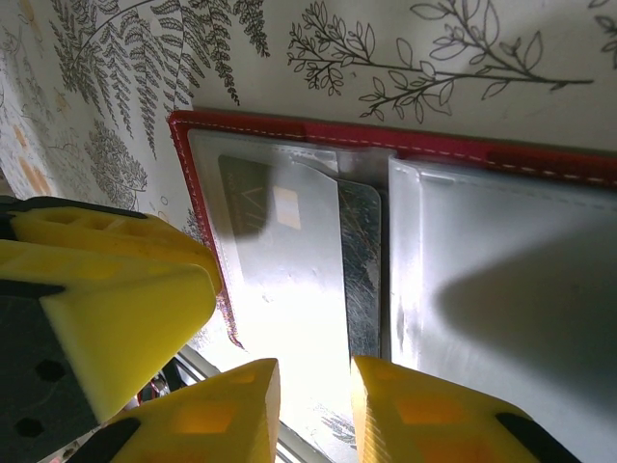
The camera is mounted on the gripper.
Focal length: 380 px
forward gap from the gripper tips along the tool axis to the chip seen at <287, 207> - 3 centimeters
the chip seen at <287, 207> alignment move from the tool axis - 1 centimeter to the left; 3 centimeters up
